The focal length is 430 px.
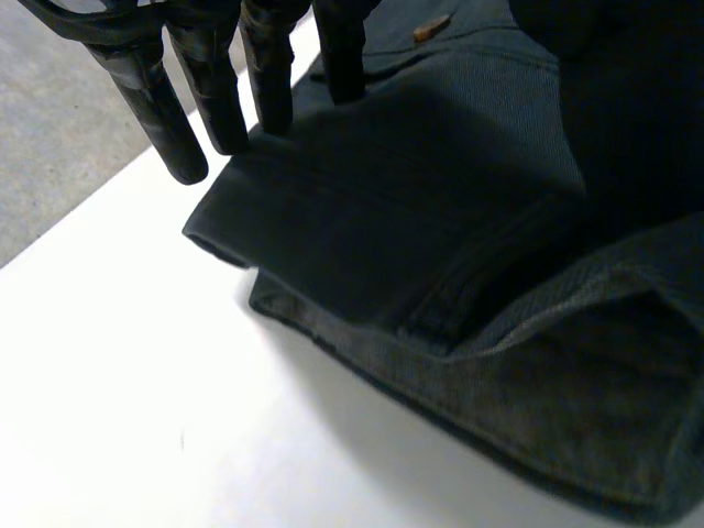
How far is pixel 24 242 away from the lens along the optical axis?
1.801 feet

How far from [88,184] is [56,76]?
0.431ft

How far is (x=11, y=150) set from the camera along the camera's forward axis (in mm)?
514

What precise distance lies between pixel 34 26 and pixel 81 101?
85 millimetres

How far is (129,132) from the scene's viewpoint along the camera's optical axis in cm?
57.6

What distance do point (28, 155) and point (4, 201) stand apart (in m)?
0.064

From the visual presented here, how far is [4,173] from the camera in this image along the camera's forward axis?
20.37 inches

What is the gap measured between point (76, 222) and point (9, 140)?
137 mm

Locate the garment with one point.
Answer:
(439, 252)

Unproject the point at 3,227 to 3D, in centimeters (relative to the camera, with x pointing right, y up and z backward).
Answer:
(-43.6, 5.1, -53.3)

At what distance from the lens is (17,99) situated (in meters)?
0.503

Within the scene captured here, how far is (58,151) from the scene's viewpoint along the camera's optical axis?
21.27 inches

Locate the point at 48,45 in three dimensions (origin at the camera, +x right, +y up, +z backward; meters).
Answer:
(-0.357, 0.261, -0.503)

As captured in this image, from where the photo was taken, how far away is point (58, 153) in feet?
1.775

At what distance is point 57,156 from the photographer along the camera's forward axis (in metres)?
0.541
